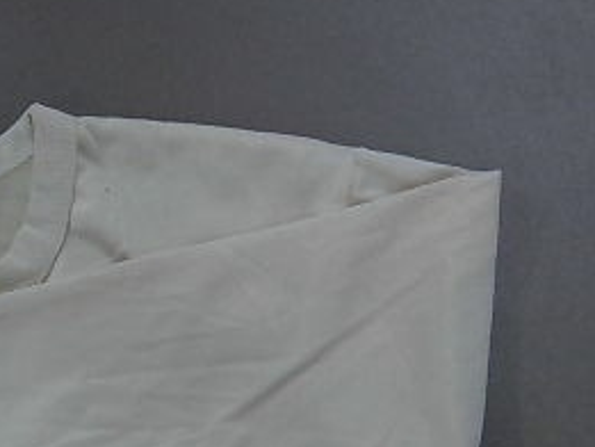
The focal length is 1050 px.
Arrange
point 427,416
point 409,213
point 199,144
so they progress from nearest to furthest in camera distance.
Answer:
point 427,416 → point 409,213 → point 199,144

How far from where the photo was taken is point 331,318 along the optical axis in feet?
1.242

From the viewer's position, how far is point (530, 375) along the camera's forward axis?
37.2 cm

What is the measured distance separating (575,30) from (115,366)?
0.713 ft

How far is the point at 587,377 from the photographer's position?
0.369 m

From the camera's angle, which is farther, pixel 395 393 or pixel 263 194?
pixel 263 194

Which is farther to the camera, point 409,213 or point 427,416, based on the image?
point 409,213

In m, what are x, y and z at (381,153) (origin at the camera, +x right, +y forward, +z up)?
(0.031, 0.405, 0.026)

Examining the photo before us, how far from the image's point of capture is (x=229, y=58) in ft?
1.423

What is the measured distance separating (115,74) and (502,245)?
0.559 ft

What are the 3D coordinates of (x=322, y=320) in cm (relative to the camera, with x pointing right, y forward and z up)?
(0.9, 37.9, -3.5)

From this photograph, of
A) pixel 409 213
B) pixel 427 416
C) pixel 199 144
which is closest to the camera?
pixel 427 416

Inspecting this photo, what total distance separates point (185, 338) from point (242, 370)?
0.025 metres

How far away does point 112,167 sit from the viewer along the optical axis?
0.418 m

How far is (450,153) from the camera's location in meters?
0.408

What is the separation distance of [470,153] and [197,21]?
4.92 inches

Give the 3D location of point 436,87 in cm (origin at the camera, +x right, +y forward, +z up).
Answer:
(5.3, 41.9, 5.2)

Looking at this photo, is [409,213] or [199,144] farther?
[199,144]

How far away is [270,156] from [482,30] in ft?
0.316

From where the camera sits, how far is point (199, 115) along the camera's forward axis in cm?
42.5

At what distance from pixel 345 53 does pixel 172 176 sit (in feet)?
0.277

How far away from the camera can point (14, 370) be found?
15.34 inches

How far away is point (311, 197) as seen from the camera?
40.1 centimetres
